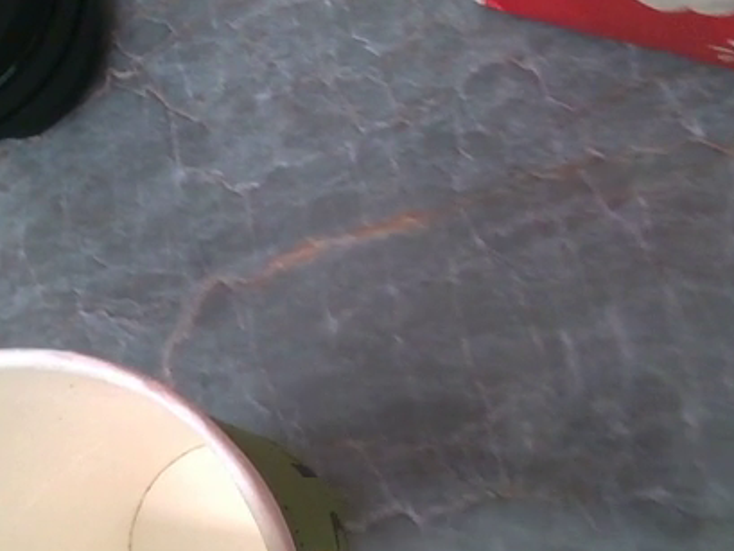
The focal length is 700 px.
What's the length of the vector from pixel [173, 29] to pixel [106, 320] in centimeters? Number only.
10.8
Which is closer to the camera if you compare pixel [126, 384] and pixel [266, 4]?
pixel [126, 384]
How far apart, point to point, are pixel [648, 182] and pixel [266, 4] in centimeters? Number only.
13.8
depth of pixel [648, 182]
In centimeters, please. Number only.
19.6
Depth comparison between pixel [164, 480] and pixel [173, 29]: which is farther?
pixel [173, 29]
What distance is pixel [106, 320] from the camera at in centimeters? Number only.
24.2
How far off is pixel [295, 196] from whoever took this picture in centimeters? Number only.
22.8
